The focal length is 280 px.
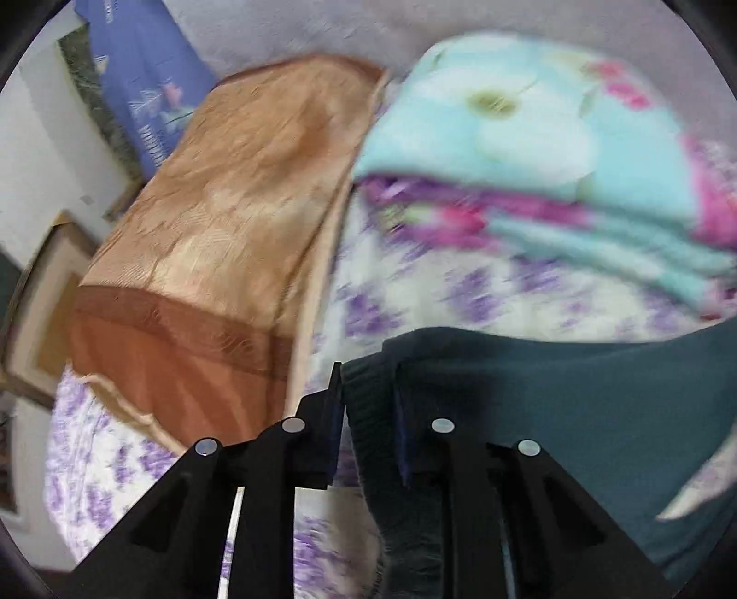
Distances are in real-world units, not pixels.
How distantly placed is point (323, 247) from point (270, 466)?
0.630 ft

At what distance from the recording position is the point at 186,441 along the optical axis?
17.3cm

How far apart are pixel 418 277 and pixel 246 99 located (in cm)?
33.3

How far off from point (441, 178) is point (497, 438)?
18.0 cm

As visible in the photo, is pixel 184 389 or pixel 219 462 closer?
pixel 219 462

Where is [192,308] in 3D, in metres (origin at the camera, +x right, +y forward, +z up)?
(-0.112, 0.158, -0.003)

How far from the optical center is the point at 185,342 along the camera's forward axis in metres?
0.160

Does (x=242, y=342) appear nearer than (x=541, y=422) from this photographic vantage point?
No

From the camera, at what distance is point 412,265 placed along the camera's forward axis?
0.748ft

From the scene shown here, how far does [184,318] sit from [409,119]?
0.231m

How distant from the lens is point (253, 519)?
0.140 ft

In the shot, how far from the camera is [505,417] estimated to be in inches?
4.72

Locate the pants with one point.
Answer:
[553, 406]

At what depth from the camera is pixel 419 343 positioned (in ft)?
0.478

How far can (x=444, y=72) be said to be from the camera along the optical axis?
0.226 metres

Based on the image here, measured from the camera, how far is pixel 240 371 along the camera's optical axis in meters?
0.165

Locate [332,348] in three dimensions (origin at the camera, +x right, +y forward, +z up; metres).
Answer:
(-0.024, 0.198, -0.032)
